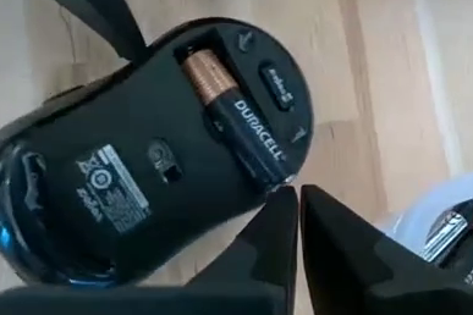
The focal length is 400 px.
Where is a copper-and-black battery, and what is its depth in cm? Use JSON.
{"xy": [240, 125], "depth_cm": 10.4}
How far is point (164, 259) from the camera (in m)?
0.099
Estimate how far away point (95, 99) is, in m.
0.096
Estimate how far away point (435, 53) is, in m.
0.185
